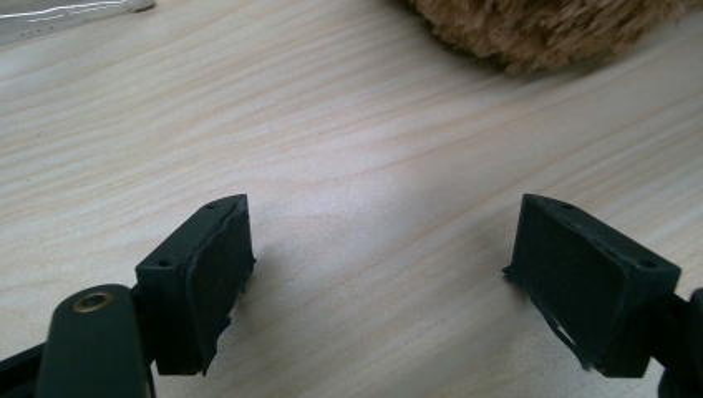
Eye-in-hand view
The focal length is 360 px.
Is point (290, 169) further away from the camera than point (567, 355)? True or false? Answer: True
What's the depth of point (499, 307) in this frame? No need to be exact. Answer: Point (499, 307) appears at a camera distance of 0.10 meters.
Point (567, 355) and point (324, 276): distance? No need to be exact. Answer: A straight line from point (567, 355) to point (324, 276) would be 0.07 meters long.
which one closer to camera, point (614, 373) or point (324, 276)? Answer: Comparing point (614, 373) and point (324, 276), the smaller distance from the camera belongs to point (614, 373).
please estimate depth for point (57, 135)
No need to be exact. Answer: Point (57, 135) appears at a camera distance of 0.13 meters.
